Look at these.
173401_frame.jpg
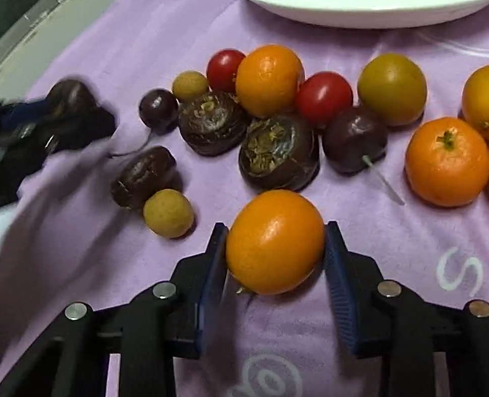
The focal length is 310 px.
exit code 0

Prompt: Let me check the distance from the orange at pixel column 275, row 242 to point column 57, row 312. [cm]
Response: 15

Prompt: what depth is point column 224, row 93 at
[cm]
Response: 18

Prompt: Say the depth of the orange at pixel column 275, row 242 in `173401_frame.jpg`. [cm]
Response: 11

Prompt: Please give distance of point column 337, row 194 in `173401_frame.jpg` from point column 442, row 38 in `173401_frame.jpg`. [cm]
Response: 14

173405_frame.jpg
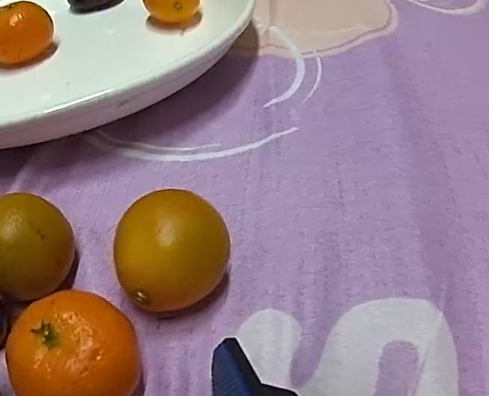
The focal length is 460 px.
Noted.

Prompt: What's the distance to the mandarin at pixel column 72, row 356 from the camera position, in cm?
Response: 10

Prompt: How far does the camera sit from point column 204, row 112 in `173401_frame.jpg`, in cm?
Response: 17

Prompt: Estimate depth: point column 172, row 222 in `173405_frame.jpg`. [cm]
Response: 13

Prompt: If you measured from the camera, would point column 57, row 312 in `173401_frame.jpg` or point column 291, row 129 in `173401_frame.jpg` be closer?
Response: point column 291, row 129 in `173401_frame.jpg`

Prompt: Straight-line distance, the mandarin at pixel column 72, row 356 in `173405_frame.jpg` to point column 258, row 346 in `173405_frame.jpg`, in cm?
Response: 6

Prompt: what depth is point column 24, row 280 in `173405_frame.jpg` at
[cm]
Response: 13

